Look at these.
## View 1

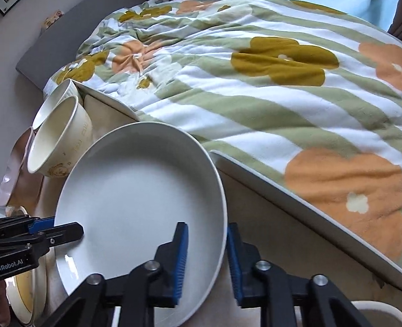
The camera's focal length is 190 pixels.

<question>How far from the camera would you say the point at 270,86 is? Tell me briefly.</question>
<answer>The camera depth at the point at 270,86 is 0.403 m.</answer>
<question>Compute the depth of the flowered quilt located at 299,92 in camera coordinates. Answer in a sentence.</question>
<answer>The camera sees the flowered quilt located at 299,92 at a depth of 0.358 m.</answer>
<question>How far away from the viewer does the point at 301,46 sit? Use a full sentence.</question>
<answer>The camera's distance to the point at 301,46 comes out to 0.426 m.</answer>
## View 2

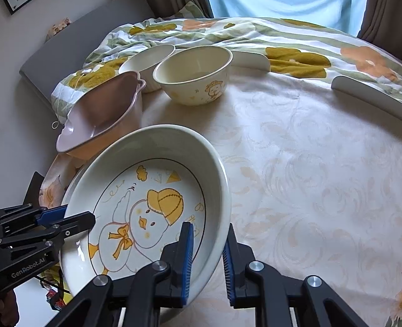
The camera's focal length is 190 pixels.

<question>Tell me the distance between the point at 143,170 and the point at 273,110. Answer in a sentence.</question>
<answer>The point at 273,110 lies at a distance from the point at 143,170 of about 0.180 m.</answer>
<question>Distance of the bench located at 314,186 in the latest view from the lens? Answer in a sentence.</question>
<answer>The camera sees the bench located at 314,186 in the latest view at a depth of 0.170 m.</answer>
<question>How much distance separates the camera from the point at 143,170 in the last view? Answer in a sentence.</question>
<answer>The estimated depth of the point at 143,170 in the last view from the camera is 0.184 m.</answer>
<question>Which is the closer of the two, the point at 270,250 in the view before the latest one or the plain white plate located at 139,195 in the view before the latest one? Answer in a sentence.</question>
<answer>For the point at 270,250 in the view before the latest one versus the plain white plate located at 139,195 in the view before the latest one, closer to the camera is the point at 270,250 in the view before the latest one.</answer>
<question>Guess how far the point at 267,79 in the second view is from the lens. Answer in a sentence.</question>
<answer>The point at 267,79 in the second view lies at roughly 0.269 m from the camera.</answer>
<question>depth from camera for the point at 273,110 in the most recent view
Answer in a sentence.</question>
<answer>The point at 273,110 in the most recent view is at a depth of 0.237 m.</answer>
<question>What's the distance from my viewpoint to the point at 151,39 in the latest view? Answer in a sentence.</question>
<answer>The point at 151,39 in the latest view is at a depth of 0.872 m.</answer>
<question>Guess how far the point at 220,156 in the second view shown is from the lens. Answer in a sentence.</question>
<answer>The photo places the point at 220,156 in the second view shown at a depth of 0.219 m.</answer>
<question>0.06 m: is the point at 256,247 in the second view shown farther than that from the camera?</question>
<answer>Yes.</answer>
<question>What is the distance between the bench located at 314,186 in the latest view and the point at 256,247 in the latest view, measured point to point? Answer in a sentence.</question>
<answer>The 3D distance between the bench located at 314,186 in the latest view and the point at 256,247 in the latest view comes to 0.086 m.</answer>
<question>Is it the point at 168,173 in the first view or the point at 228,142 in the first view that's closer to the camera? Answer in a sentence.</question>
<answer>In the comparison between the point at 168,173 in the first view and the point at 228,142 in the first view, the closer to the camera is the point at 168,173 in the first view.</answer>
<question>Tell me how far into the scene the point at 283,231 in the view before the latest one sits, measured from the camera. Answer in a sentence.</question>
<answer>The point at 283,231 in the view before the latest one appears at a camera distance of 0.113 m.</answer>
